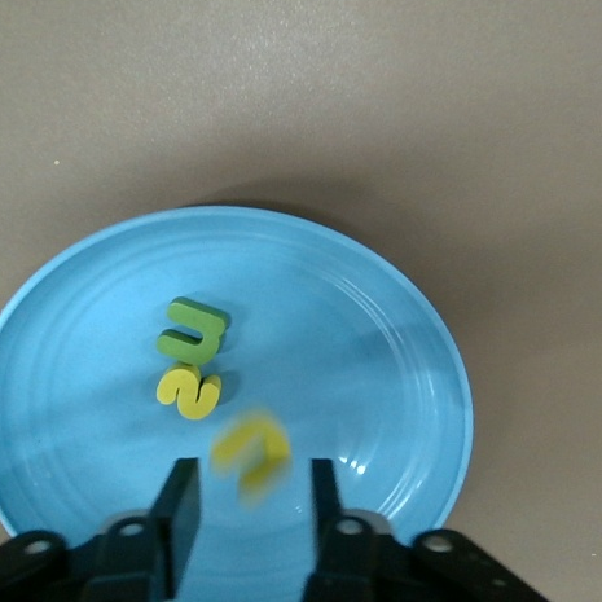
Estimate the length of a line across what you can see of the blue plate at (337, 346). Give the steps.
Physical size ~ 19.0 cm
Edge pixels: (0, 314), (457, 492)
Size in pixels = sqrt((457 - 0)**2 + (492 - 314)**2) = 490 px
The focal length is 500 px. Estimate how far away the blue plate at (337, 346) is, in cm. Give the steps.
Depth = focal length * physical size / size in pixels = 500 * 19.0 / 490 = 19.4 cm
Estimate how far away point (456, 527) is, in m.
0.248
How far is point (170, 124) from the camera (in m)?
0.181
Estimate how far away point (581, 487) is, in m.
0.243
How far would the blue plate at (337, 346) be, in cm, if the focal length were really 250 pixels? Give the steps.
Depth = focal length * physical size / size in pixels = 250 * 19.0 / 490 = 9.7 cm
